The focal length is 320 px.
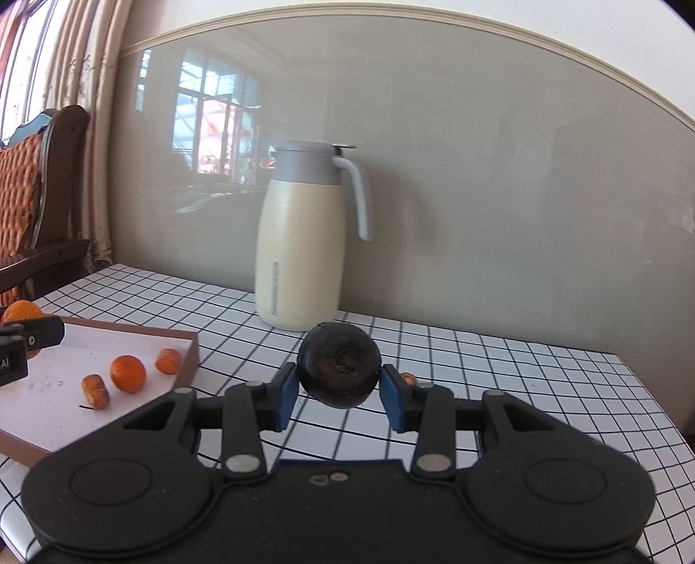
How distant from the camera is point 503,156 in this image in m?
0.451

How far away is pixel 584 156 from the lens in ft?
1.343

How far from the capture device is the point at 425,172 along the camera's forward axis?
1.609 ft

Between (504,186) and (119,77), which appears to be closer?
(504,186)

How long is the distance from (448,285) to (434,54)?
1.331 ft

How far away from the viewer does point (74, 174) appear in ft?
1.784

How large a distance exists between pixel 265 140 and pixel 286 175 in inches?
6.90

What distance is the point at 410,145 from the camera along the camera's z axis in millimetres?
481

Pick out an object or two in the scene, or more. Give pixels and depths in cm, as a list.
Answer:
- wall [412,238]: 53.1 cm
- dark round fruit [340,365]: 13.7 cm
- tray [189,356]: 31.9 cm

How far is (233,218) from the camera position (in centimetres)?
58.9

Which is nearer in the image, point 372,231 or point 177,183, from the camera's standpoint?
point 372,231

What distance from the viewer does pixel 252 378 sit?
363 millimetres

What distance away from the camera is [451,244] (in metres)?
0.519

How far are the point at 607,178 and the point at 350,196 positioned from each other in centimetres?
47.8

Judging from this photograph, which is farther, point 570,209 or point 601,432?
point 570,209

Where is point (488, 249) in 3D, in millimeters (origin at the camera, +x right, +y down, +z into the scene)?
(252, -78, 507)

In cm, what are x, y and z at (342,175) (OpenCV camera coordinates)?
(0.4, -18.0, 46.4)

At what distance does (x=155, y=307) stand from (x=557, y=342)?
28.98 inches
